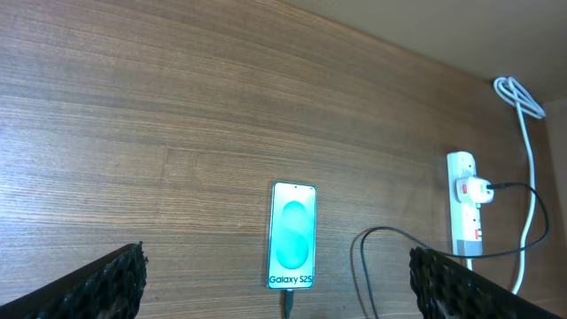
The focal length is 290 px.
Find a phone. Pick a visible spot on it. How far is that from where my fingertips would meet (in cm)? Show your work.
Where the fingertips would meet: pixel (281, 262), depth ~ 9.5 cm
Phone: pixel (294, 196), depth ~ 42.0 cm
Ahead = object depth - fingertip depth = 42.0 - 9.5 = 32.5 cm
Right of the fingertips ~ 1.6 cm
Down from the fingertips ~ 1.9 cm
Straight-line distance = sqrt(ahead**2 + right**2 + down**2) = sqrt(32.5**2 + 1.6**2 + 1.9**2) = 32.6 cm
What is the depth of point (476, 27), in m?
0.539
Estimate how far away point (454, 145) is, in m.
0.605
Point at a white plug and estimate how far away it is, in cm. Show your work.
Position in the image: (473, 193)
Edge pixels: (456, 190), (493, 190)
Span in pixels = 493 - 456 = 37 px
Actual span ~ 6.4 cm
Distance = focal length * actual span / span in pixels = 290 * 6.4 / 37 = 50.2 cm
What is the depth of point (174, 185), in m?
0.363
